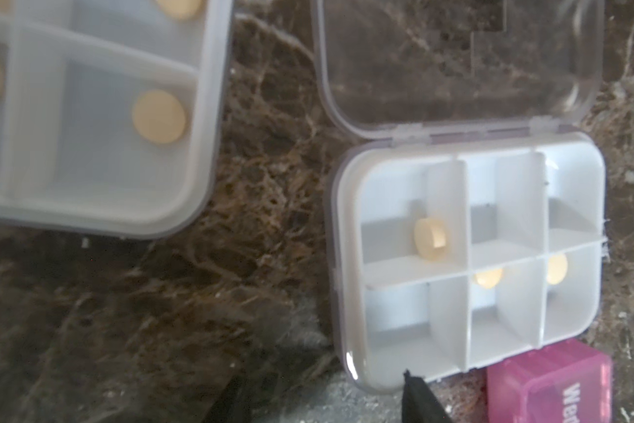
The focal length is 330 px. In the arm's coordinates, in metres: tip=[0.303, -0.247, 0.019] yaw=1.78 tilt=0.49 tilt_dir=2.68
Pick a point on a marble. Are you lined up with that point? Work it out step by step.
Marble: pixel (51, 352)
Going straight down, the gripper lands at: (315, 378)
Offset right in the image ≈ -0.067 m
Offset up in the image ≈ 0.019 m
Image right, in the arm's axes = (cos(yaw), sin(yaw)) = (cos(1.78), sin(1.78)) = (-0.208, 0.978)
Image up, in the arm's axes = (-sin(yaw), cos(yaw)) = (-0.978, -0.208)
Move = offset right × image right + offset up × image up = -0.067 × (-0.208, 0.978) + 0.019 × (-0.978, -0.208) = (-0.005, -0.069) m
Target = tip + move = (0.303, -0.247) + (-0.005, -0.069) = (0.298, -0.316) m
Distance to move = √((-0.005)² + (-0.069)²) = 0.069 m
Lined up (within 0.02 m)? 0.069 ≥ 0.02, so no
